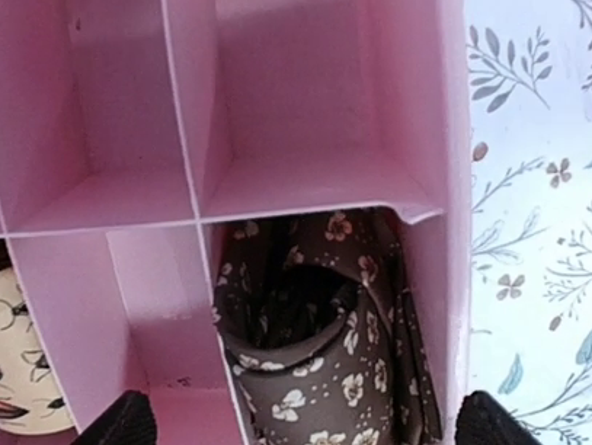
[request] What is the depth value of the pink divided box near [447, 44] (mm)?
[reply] 92 mm
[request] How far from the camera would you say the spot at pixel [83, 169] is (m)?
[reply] 0.177 m
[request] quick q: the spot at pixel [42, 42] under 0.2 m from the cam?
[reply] Yes
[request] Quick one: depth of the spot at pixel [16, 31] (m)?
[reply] 0.131 m
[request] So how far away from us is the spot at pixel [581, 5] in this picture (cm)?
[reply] 16.2 cm
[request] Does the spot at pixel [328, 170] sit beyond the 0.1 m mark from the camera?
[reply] Yes
